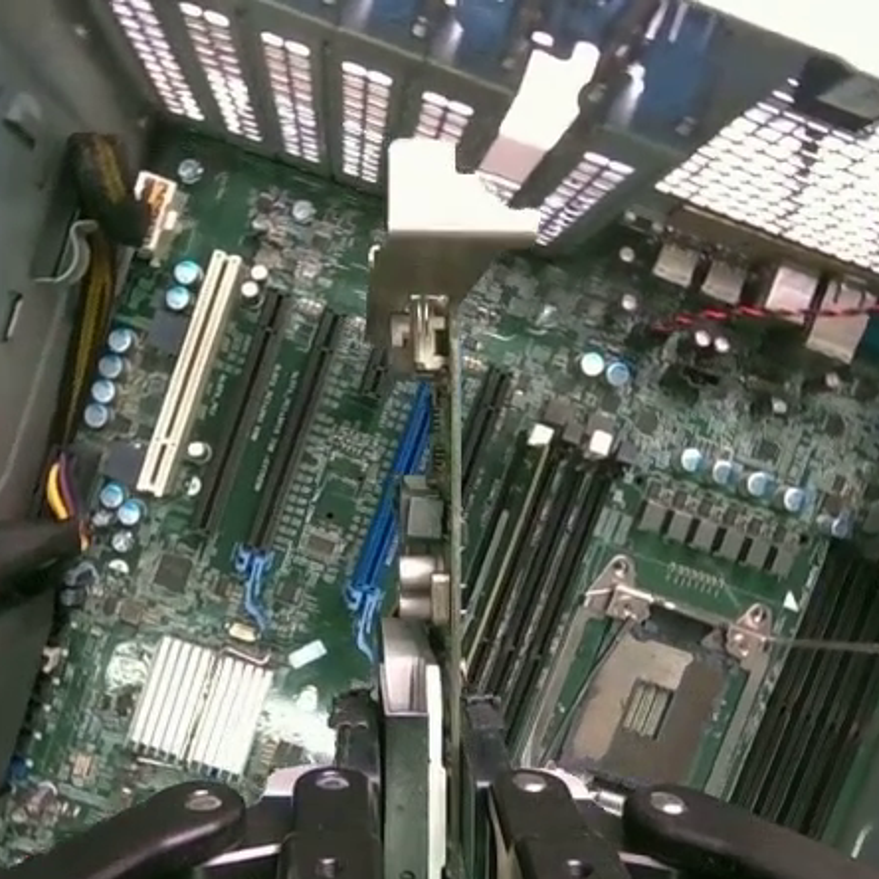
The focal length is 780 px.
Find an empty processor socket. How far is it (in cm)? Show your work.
Location: (652, 693)
Edge pixels: (620, 772), (671, 646)
Size in the image = √((671 - 620)² + (772 - 646)²) = 136 px
Physical size ≈ 5.1 cm
Depth = focal length × physical size / size in the image = 780 × 5.1 / 136 = 29.2 cm
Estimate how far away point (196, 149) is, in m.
0.271
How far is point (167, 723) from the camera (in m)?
0.279
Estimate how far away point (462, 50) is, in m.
0.166
